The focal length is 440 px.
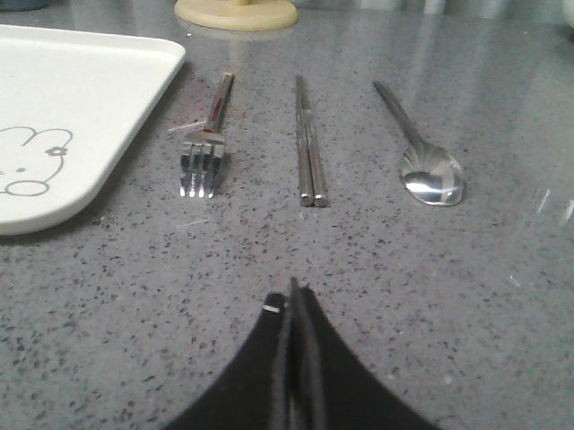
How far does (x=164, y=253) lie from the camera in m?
0.195

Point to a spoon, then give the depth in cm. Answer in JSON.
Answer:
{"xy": [421, 147], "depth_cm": 28.1}

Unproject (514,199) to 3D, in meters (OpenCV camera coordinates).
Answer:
(0.130, -0.003, 0.251)

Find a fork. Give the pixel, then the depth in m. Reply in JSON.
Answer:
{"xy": [206, 143], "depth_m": 0.246}

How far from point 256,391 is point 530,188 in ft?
0.805

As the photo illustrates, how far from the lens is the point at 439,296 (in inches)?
7.30

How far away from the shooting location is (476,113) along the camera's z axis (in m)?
0.348

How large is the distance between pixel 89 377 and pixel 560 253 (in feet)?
0.695

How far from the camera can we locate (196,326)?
164 mm

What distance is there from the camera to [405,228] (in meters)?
0.222

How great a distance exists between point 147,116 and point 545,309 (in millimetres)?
243

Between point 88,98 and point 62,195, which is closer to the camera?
point 62,195

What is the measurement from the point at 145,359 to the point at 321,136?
19.1 cm

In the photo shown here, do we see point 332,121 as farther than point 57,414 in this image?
Yes

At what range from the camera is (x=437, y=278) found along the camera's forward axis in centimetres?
19.4

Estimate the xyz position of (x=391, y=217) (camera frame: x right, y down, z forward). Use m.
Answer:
(0.055, 0.007, 0.229)

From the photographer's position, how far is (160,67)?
374 millimetres

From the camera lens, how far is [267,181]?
0.813ft

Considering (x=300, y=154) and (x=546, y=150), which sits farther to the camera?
(x=546, y=150)
